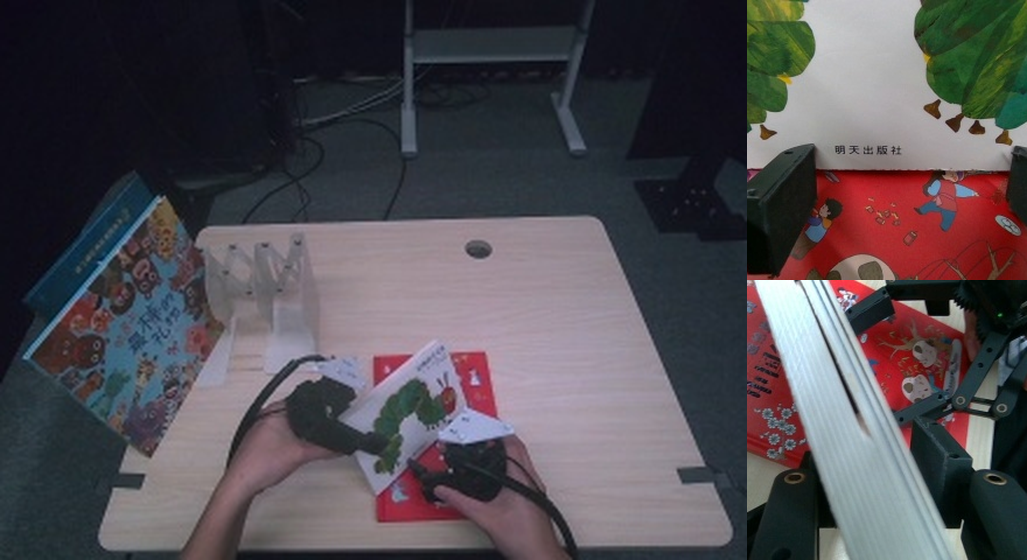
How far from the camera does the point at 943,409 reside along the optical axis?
16.3cm

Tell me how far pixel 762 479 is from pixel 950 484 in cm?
11.9

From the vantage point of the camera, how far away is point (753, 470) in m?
0.147

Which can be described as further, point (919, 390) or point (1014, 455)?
point (1014, 455)

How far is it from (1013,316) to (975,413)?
2.27 inches

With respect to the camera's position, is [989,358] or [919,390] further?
[919,390]

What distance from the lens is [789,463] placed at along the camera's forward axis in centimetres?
14.7

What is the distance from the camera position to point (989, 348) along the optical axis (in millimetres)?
157

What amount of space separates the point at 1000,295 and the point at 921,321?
0.093 m

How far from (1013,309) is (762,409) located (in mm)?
159

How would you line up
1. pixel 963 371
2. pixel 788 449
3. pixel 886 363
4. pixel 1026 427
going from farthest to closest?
pixel 1026 427 > pixel 963 371 > pixel 886 363 > pixel 788 449

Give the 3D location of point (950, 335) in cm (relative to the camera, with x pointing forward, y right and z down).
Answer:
(24.6, 5.9, -8.0)

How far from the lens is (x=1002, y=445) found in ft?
1.035

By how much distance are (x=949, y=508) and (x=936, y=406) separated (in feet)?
0.282

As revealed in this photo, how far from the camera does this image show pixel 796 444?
15.3 centimetres

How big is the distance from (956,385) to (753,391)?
160 mm

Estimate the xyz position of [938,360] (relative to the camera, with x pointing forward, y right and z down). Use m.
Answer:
(0.227, 0.044, -0.051)

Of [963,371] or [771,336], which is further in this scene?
[963,371]

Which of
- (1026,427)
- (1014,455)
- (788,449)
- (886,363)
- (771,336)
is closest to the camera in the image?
(788,449)

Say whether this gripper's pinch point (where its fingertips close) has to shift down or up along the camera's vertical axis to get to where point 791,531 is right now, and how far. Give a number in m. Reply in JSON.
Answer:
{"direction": "down", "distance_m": 0.016}

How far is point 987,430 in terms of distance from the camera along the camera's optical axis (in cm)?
23.0

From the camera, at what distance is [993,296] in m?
0.154

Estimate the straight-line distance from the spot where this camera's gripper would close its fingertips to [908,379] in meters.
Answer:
0.102

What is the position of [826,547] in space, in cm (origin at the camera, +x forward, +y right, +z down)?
(14.7, -3.6, 7.6)

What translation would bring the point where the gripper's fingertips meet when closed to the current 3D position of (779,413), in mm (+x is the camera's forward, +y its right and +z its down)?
(42, -65, -12)

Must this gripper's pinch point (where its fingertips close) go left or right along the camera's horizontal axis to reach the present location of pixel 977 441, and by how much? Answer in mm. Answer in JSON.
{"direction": "right", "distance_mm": 78}

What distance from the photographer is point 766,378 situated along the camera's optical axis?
16.0 centimetres
